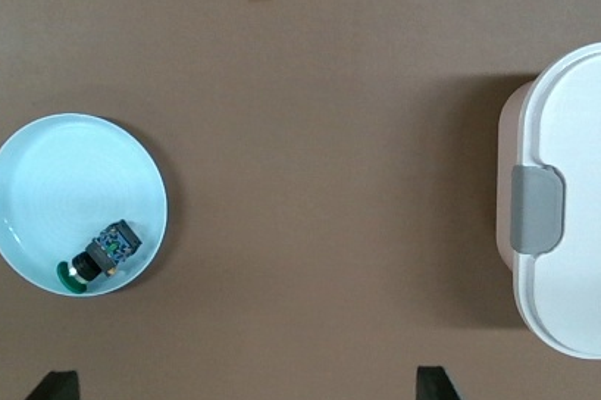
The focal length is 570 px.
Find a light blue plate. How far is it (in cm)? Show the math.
Position in the image: (72, 174)
Edge pixels: (9, 138), (141, 271)
Apparent size = √((141 - 9)² + (271 - 138)²) = 187 px
True size ≈ 18.5 cm
Depth = focal length × true size / apparent size = 570 × 18.5 / 187 = 56.4 cm
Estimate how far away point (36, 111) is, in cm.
57.4
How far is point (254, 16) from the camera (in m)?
0.555
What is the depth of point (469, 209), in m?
0.571
